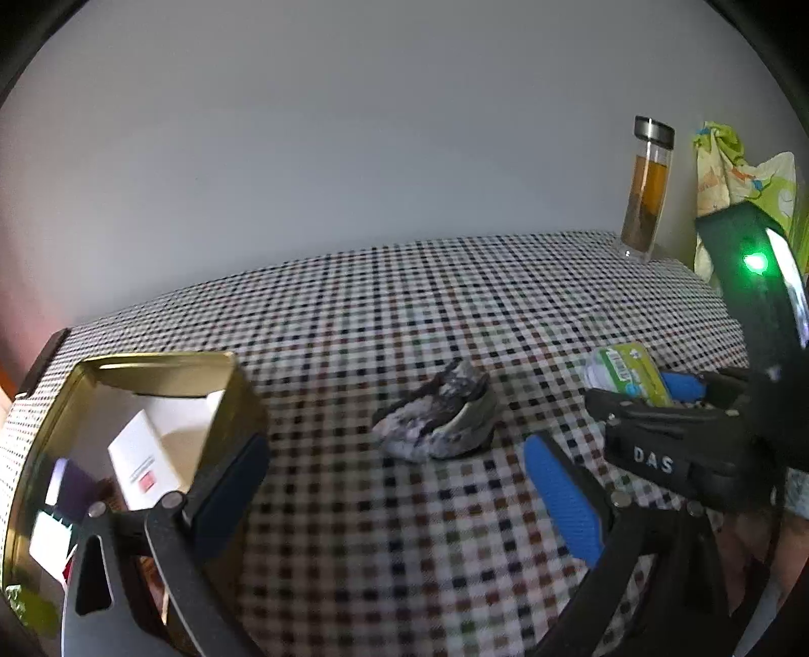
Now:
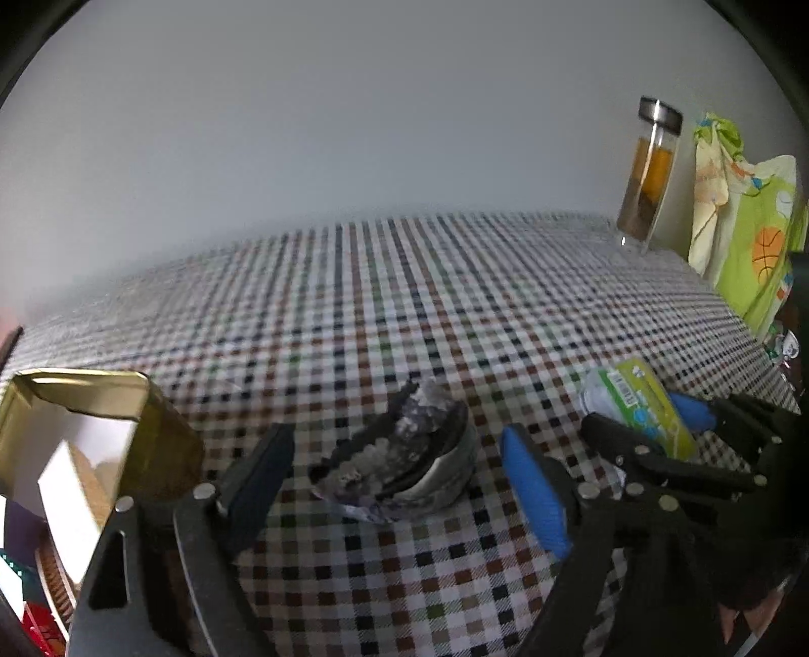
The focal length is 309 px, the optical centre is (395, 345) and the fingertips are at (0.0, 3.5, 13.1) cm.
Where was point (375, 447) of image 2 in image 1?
[422, 400]
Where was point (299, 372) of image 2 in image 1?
[347, 361]
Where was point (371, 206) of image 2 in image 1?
[400, 230]
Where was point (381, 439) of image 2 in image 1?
[427, 396]
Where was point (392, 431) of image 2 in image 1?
[436, 392]
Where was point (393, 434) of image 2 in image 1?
[437, 394]
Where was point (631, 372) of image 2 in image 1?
[629, 354]
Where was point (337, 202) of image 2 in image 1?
[368, 228]
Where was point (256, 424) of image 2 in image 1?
[313, 399]
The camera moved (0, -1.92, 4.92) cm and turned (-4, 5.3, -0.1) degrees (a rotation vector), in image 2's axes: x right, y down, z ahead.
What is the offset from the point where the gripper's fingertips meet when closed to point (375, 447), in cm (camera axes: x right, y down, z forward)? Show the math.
In image 1: (422, 400)
Lens distortion: small
With the camera's turn undone = (422, 400) rotated by (4, -5.3, 0.1) degrees = (393, 378)
Parallax in y = 378 − 447 = -69 px
Pixels from centre = 378 − 345 = 33 px
Depth = (focal length × move down − pixels from centre × move ahead) ÷ parallax = (309 × (-1.92) − 33 × 4.92) ÷ (-69) = (-593.28 − 162.36) ÷ (-69) = -755.64 ÷ (-69) = 11.0 cm
Right of the camera = (x − centre x) × depth ÷ focal length = (375 − 395) × 11.0 ÷ 309 = -0.7 cm
Down from the camera = (y − centre y) × depth ÷ focal length = (447 − 345) × 11.0 ÷ 309 = 3.6 cm
From the fingertips = (right, down, depth) − fingertips = (-0.7, 3.6, 11.0) − (0.0, 3.5, 13.1) = (-0.7, 0.1, -2.1) cm
Between the fingers? yes
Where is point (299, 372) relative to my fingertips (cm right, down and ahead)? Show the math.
In image 1: (347, 361)
Lens distortion: small
With the camera's turn undone = (347, 361) rotated by (4, -5.3, 0.1) degrees = (317, 339)
Parallax in y = 339 − 372 = -33 px
Pixels from centre = 339 − 345 = -6 px
Depth = (focal length × move down − pixels from centre × move ahead) ÷ parallax = (309 × (-1.92) − (-6) × 4.92) ÷ (-33) = (-593.28 − (-29.52)) ÷ (-33) = -563.76 ÷ (-33) = 17.1 cm
Right of the camera ≈ -5.5 cm
Down from the camera ≈ 1.6 cm
From the fingertips = (right, down, depth) − fingertips = (-5.5, 1.6, 17.1) − (0.0, 3.5, 13.1) = (-5.5, -1.9, 4.0) cm
Between the fingers? no
